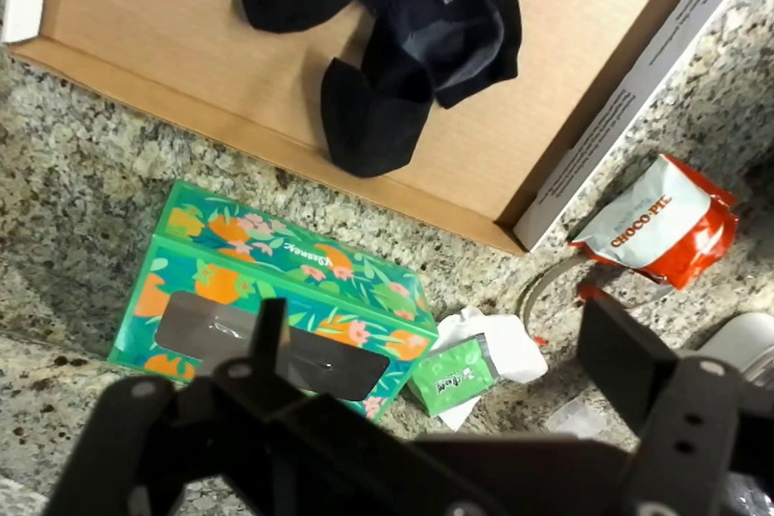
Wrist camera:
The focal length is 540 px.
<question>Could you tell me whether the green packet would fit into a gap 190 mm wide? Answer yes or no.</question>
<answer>yes</answer>
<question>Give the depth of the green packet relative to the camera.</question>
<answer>518 mm</answer>
